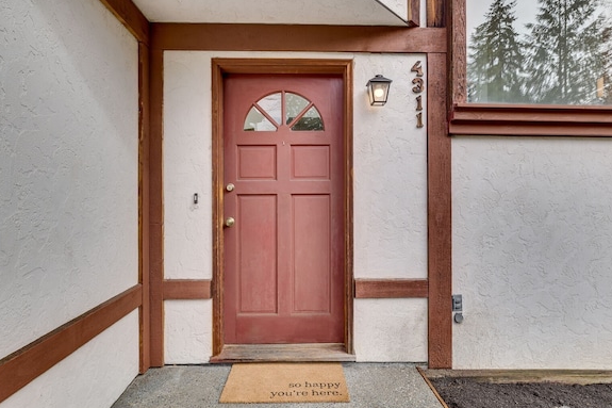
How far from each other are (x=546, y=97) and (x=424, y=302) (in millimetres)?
1535

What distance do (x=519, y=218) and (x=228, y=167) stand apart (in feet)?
6.31

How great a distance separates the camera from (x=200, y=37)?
198 cm

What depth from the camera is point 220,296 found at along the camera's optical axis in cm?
205

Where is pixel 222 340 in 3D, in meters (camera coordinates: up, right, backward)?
(-0.91, -0.55, -2.10)

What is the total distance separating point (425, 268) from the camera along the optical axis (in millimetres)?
1983

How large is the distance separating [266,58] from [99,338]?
180cm

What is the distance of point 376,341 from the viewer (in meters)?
1.98

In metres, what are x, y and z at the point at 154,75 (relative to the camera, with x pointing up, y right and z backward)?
(0.80, -0.94, -1.98)

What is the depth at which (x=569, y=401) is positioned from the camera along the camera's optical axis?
1.72 m

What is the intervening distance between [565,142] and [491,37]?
82cm

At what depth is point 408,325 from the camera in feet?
6.49

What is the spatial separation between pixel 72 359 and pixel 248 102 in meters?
1.66

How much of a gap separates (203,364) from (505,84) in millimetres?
2618

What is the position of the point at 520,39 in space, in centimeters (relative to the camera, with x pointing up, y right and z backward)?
(106, 138, -200)

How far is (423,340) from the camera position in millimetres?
1974

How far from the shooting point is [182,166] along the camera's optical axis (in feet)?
6.55

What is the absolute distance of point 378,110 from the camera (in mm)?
1994
